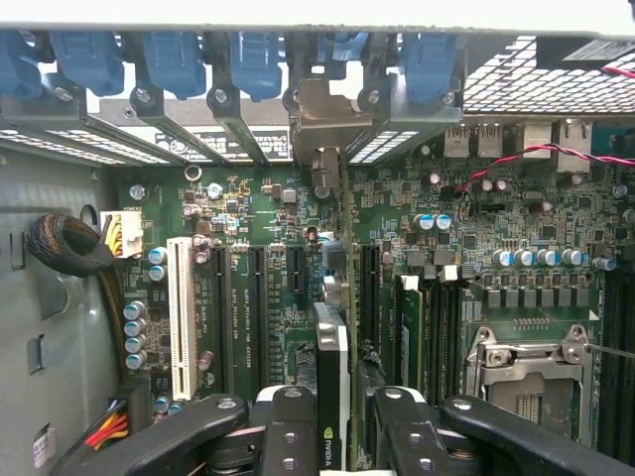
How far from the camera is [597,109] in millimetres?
177

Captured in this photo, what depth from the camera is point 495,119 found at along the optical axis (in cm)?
19.0

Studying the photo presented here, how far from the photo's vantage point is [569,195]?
0.725 ft

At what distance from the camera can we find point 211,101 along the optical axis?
0.105 m

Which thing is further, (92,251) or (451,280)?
(451,280)

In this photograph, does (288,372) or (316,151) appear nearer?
(316,151)

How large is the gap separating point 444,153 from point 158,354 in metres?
0.189

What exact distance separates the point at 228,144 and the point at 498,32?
16.8cm

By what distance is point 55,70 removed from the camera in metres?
0.100

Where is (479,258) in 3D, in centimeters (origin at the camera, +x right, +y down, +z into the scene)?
(9.3, 0.9, 22.1)

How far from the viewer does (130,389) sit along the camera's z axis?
202mm

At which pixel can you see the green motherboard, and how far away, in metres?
[476,238], 0.220 metres

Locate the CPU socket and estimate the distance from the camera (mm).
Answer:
(526, 372), 222 mm

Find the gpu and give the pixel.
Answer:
(331, 349)

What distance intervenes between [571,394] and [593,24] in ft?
0.756

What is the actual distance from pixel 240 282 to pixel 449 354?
126 mm

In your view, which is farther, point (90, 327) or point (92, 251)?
point (90, 327)

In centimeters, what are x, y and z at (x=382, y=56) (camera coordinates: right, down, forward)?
(1.8, -5.0, 10.4)

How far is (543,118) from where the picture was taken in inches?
7.26

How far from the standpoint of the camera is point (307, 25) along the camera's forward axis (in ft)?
0.212
